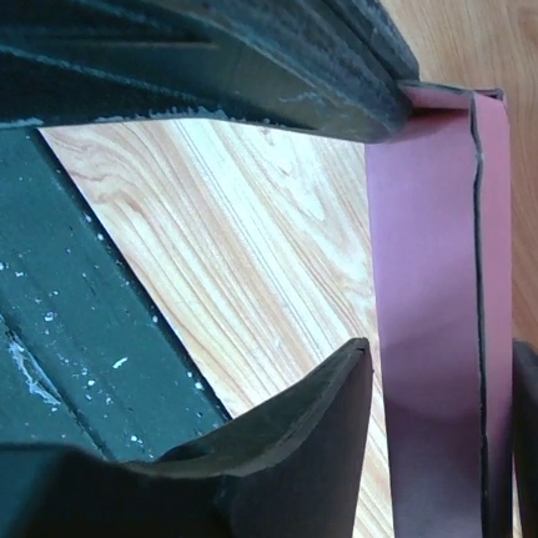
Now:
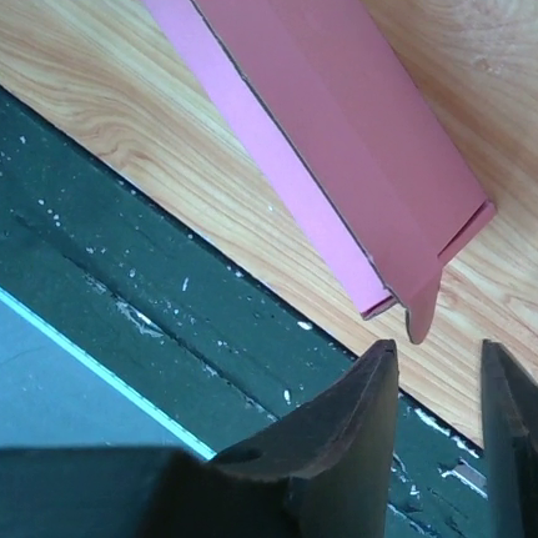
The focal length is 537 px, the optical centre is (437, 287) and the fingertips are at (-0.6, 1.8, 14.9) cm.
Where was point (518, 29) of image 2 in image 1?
out of view
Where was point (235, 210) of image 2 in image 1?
[228, 320]
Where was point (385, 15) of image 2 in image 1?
[523, 244]
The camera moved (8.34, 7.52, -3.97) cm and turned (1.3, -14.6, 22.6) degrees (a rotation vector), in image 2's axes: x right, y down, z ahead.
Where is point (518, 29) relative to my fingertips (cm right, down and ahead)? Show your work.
Same point in image 1: out of view, so can't triangulate
Depth by eye ≈ 19.3 cm
Right of the camera = (x - centre x) * depth / focal length = (518 - 437) * 19.3 / 537 = 2.9 cm
Down from the camera = (y - centre y) * depth / focal length = (29 - 287) * 19.3 / 537 = -9.3 cm
From the fingertips = (right, down, depth) - fingertips = (2.9, -9.3, 19.3) - (-0.6, 1.8, 14.9) = (3.5, -11.1, 4.4) cm
Between the fingers? no
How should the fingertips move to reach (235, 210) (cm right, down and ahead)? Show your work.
Same point in image 1: (228, 320)
Lens distortion: small
With the camera's turn undone = (228, 320) rotated by (-1.3, 14.6, -22.6) degrees = (399, 378)
Disparity in y = 378 - 210 = 168 px
Pixels from centre = 378 - 287 = 91 px
Depth = (focal length * move down - pixels from centre * move ahead) / disparity = (537 * 7.52 - 91 * (-3.97)) / 168 = (4038.24 - (-361.27)) / 168 = 4399.51 / 168 = 26.2 cm
Right of the camera = (x - centre x) * depth / focal length = (235 - 437) * 26.2 / 537 = -9.9 cm
Down from the camera = (y - centre y) * depth / focal length = (210 - 287) * 26.2 / 537 = -3.8 cm
From the fingertips = (right, down, depth) - fingertips = (-9.9, -3.8, 26.2) - (-0.6, 1.8, 14.9) = (-9.3, -5.6, 11.3) cm
Between the fingers? no
